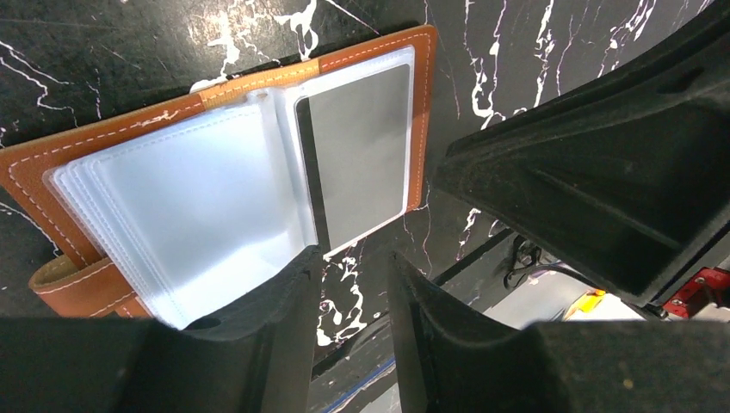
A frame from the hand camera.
> What's the z-distance of the whole card holder at x=51, y=163 from the camera (centimeters)? Just the number.
10.3
> Please report the distance between the lens and the point at x=183, y=118. [centimeters] Just the number.
11.8
> Range to the point at x=671, y=197 (centimeters)? Just the number.
10.8
> 30 centimetres — is the point at x=375, y=161 closer than that to the camera? True or false?
true
> Distance of the point at x=125, y=275 from the lens (centimeters)? Just the number.
12.9
> Is the point at x=163, y=133 located more distant from the camera compared to the point at x=482, y=263? True or false?
false
> Less than 20 centimetres from the camera: is that where the point at x=280, y=17 is? True or false?
true
> If you stretched a string from the point at x=280, y=17 straight to the whole card holder at x=51, y=163, how long would it be (centimeters)? Just the number.
8.2
